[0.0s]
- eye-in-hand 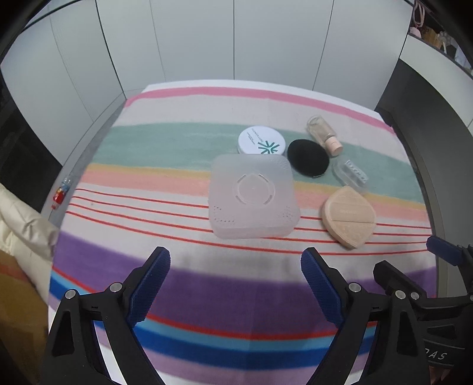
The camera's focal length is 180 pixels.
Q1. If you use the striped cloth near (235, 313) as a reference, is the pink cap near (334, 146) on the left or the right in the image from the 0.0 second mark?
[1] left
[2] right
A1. [2] right

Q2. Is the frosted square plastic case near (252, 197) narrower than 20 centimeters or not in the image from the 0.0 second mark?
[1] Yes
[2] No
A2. [1] Yes

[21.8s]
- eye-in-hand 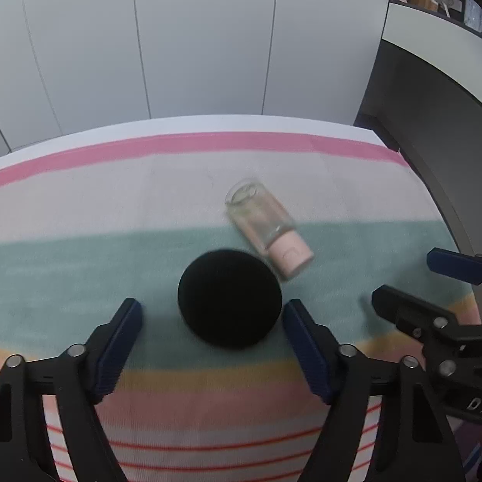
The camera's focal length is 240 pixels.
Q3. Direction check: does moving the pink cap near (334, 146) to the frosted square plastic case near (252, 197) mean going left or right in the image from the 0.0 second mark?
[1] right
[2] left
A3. [2] left

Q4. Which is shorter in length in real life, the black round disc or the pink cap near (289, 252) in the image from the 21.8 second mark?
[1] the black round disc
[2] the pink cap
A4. [2] the pink cap

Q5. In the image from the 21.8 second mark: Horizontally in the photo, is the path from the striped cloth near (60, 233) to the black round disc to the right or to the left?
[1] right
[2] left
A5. [1] right

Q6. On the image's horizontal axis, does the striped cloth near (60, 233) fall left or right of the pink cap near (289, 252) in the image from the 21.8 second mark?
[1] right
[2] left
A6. [2] left

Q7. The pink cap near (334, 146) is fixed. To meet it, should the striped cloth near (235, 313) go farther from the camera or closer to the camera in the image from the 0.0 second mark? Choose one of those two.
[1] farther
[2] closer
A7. [1] farther

